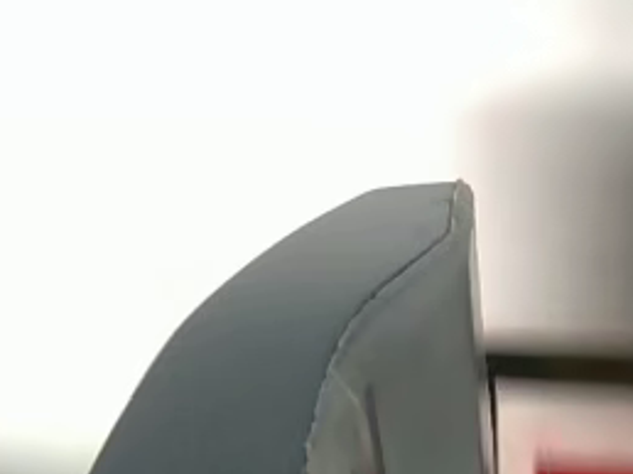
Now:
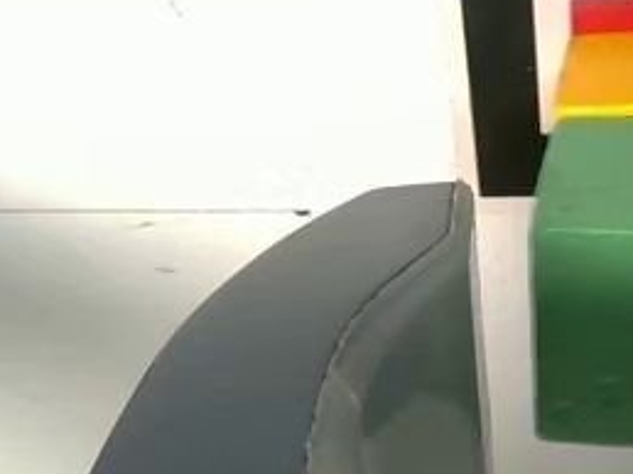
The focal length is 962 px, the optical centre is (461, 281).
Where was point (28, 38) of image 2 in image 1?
[83, 451]
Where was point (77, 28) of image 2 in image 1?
hidden
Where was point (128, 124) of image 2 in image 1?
out of view
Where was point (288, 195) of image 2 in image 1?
out of view
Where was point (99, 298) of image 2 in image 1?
out of view
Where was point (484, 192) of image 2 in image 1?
out of view
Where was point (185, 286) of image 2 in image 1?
out of view
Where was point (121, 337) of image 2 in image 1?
out of view
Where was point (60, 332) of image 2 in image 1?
out of view
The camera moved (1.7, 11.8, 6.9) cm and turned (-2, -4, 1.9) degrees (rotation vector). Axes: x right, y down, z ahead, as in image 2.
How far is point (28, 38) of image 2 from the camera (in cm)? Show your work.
In image 1: (83, 451)
Lens distortion: small
Corrected for the turn = (83, 451) rotated by (2, 4, -1.9) degrees = (166, 424)
Disparity in y = 424 - 38 = 386 px
Pixels from centre = 424 - 281 = 143 px
Depth = (focal length · move down - pixels from centre · move ahead) / disparity = (962 · 11.8 - 143 · 6.9) / 386 = (11351.6 - 986.7) / 386 = 10364.9 / 386 = 26.9 cm
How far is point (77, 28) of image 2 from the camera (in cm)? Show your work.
In image 1: hidden, so can't triangulate
Depth ≈ 26.0 cm
